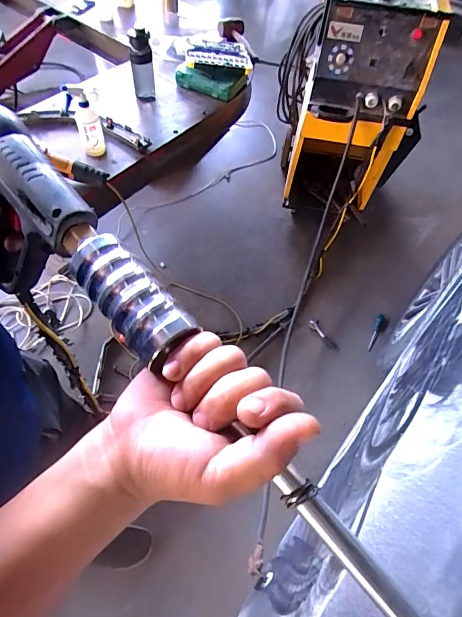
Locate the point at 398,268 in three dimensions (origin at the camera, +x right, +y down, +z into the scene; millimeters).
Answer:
(769, -185, 1724)

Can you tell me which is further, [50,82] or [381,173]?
[50,82]

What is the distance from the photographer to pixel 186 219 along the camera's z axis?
209.3 centimetres

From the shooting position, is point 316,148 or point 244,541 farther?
point 316,148

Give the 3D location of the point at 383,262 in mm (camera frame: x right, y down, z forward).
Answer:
(712, -214, 1761)

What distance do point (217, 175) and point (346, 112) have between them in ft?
2.74

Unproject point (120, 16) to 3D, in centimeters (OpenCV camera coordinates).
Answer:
(-50.9, -134.9, 174.0)

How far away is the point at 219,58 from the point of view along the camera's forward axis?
145.4 cm

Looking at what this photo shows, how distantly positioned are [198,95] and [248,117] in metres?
1.01

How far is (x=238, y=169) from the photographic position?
2.05 m

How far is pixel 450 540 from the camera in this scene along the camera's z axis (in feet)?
1.01

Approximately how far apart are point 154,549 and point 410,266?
1.49 m

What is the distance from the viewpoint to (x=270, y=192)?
197.2 centimetres

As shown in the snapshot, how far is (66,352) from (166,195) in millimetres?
1485

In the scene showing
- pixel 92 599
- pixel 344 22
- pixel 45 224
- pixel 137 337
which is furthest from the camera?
pixel 344 22

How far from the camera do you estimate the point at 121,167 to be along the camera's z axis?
1.25 meters

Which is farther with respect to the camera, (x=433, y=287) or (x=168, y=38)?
(x=168, y=38)

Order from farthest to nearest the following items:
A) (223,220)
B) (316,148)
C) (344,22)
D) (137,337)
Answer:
1. (223,220)
2. (316,148)
3. (344,22)
4. (137,337)

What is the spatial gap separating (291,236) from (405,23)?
905 mm

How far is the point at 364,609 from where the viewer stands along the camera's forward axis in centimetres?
32.2

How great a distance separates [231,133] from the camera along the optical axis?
2.32 metres

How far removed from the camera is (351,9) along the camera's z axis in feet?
4.38

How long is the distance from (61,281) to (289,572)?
4.450 ft
